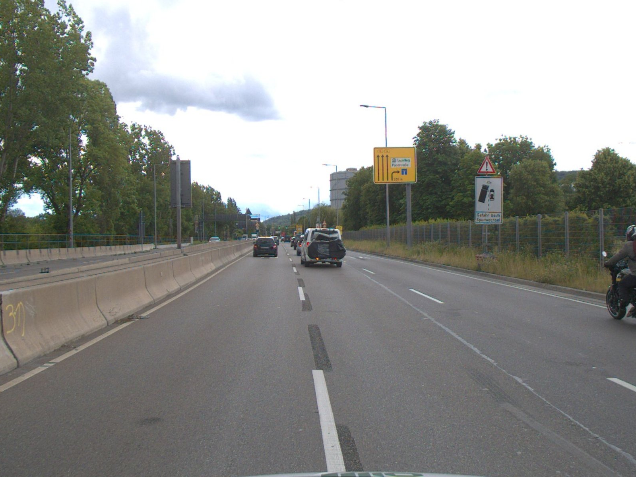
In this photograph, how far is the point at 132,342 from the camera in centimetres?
928

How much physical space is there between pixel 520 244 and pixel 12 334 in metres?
22.1

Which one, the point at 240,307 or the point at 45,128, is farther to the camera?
the point at 45,128

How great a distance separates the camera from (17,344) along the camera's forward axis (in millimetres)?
7572

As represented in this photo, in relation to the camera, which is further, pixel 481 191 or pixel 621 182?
pixel 621 182

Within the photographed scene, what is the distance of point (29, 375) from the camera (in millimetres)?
7164

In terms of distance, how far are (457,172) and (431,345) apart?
6292 cm

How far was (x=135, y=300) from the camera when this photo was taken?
515 inches

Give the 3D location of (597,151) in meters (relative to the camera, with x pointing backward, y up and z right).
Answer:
(-69.57, 9.15, 30.71)

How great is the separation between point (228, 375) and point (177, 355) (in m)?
1.49

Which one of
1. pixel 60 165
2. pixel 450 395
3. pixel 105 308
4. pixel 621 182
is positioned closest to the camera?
pixel 450 395

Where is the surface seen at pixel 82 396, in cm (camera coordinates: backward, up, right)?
(-626, -144, -227)

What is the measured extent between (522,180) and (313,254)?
50.1 metres

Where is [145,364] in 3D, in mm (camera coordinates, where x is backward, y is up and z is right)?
(-7800, -1442, -2076)

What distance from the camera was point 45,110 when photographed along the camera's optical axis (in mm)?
49086

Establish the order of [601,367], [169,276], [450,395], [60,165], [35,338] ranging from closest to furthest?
1. [450,395]
2. [601,367]
3. [35,338]
4. [169,276]
5. [60,165]

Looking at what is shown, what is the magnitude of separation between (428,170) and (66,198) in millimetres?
39220

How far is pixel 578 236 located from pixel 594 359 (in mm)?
13508

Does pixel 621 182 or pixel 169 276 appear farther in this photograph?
pixel 621 182

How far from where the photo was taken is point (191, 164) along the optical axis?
74.0ft

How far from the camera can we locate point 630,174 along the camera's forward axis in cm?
6586

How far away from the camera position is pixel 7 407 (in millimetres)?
5912

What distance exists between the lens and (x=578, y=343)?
9.20 metres
